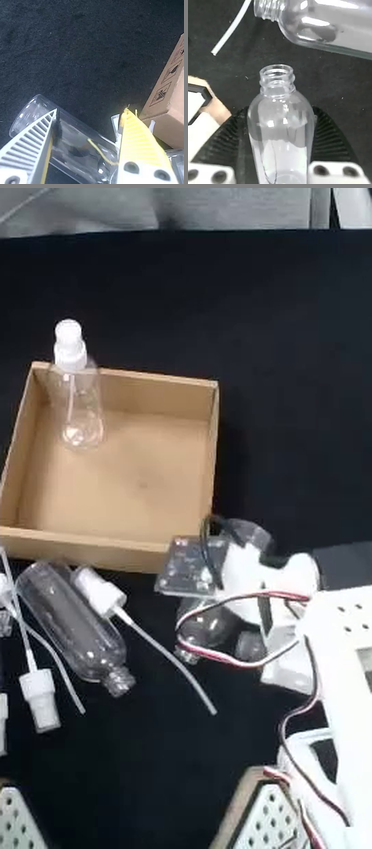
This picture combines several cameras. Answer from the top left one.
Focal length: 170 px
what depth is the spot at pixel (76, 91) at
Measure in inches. about 7.2 in
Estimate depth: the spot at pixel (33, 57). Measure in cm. about 18.6 cm
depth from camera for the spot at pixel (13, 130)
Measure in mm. about 128 mm
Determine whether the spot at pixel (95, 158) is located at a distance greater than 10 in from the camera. no
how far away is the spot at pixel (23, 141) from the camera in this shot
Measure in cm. about 9.2 cm
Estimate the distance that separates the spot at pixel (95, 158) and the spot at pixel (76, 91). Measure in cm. about 7.2 cm
